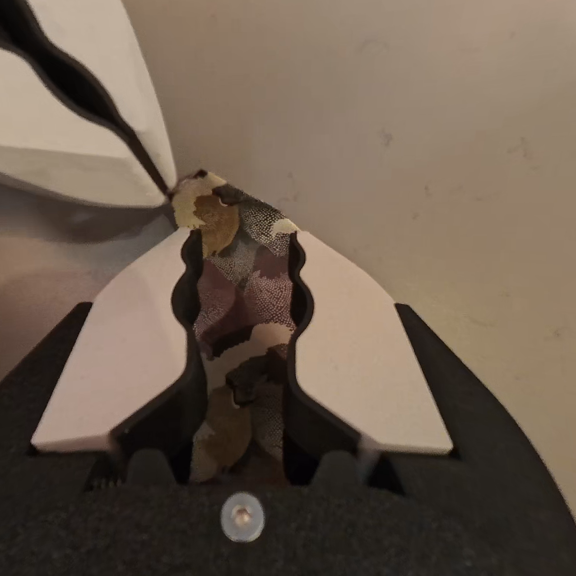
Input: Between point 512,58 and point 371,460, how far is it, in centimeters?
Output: 18.5 centimeters.
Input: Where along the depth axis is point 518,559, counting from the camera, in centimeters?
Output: 5.6 centimeters.
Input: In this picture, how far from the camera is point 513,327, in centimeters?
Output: 15.2 centimeters.
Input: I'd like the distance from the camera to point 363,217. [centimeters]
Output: 15.1 centimeters.
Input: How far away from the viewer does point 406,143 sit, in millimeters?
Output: 157 millimeters.
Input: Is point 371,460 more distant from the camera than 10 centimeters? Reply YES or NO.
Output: NO.
